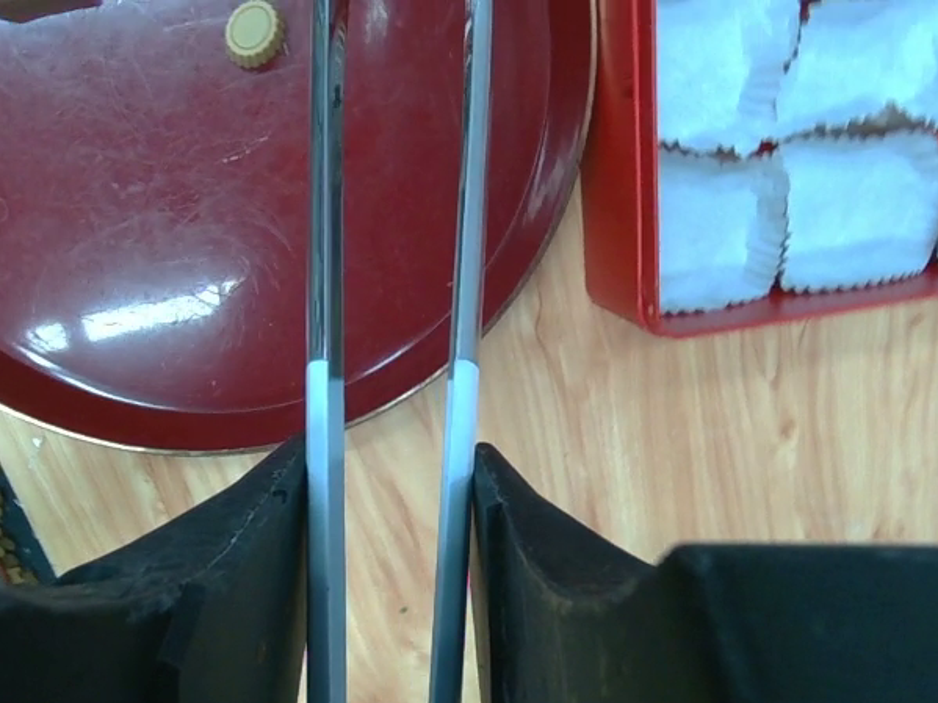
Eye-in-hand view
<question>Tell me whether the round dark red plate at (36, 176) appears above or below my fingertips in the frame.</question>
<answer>Above</answer>
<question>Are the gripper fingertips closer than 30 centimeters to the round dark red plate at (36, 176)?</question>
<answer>Yes</answer>
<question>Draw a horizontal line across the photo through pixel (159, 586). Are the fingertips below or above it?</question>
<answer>Above</answer>
